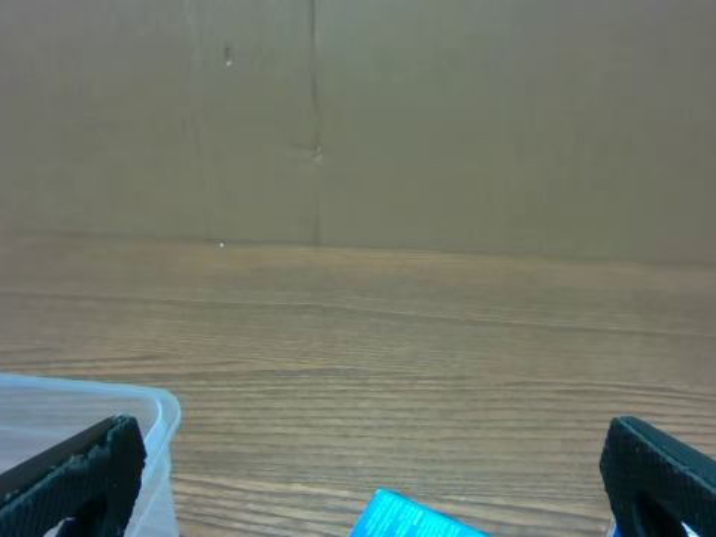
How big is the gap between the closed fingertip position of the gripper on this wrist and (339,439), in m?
0.26

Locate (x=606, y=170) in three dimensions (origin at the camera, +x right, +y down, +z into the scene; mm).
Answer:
(297, -117, 570)

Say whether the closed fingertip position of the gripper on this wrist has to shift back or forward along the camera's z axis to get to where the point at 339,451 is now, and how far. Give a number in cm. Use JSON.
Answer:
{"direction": "forward", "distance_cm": 23.8}

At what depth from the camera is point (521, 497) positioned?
29.9 cm

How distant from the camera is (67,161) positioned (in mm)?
630

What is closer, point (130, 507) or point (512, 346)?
point (130, 507)

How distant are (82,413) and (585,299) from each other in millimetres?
482

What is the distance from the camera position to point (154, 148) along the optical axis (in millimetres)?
611

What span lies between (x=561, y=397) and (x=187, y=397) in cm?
29.6

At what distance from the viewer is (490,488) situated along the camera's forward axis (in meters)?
0.31

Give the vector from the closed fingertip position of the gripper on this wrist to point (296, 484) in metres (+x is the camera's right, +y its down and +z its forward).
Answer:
(-0.040, 0.102, 0.213)

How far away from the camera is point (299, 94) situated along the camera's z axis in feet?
1.86

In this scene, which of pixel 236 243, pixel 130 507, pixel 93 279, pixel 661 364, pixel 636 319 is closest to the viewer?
pixel 130 507

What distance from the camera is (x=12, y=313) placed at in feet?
1.60

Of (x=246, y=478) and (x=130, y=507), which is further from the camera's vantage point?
(x=246, y=478)

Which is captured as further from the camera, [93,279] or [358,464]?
[93,279]

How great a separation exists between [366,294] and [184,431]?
0.24 m

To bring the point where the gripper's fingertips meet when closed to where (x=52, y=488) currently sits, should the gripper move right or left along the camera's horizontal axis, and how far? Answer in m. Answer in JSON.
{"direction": "left", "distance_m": 0.046}

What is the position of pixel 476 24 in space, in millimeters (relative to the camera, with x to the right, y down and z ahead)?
(129, -264, 518)

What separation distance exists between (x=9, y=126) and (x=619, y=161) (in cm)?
75.6

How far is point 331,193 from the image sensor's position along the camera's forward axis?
2.018 ft

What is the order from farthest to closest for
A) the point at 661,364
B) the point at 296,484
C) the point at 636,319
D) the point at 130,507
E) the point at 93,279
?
1. the point at 93,279
2. the point at 636,319
3. the point at 661,364
4. the point at 296,484
5. the point at 130,507

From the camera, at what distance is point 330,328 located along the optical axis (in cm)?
47.0

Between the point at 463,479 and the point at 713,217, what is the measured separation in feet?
1.63

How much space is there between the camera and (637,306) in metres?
0.51

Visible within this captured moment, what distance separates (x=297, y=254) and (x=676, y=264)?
486mm

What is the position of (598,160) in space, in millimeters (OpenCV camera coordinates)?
(286, -128, 566)
